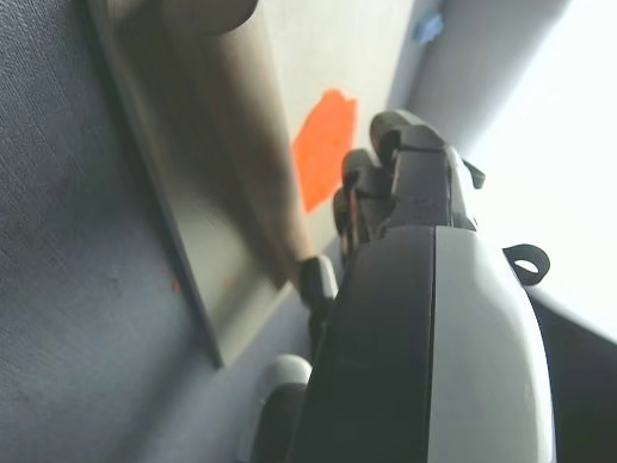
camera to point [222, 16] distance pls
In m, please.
Roughly 0.129 metres from the viewpoint.
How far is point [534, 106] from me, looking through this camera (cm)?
36.2 centimetres from the camera.
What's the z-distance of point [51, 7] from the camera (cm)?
Maybe 10.9 centimetres.
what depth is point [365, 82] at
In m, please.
It's roughly 0.275 metres from the lens.
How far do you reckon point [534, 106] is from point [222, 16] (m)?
Best guess: 0.339 metres.
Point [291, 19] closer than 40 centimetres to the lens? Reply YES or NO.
YES
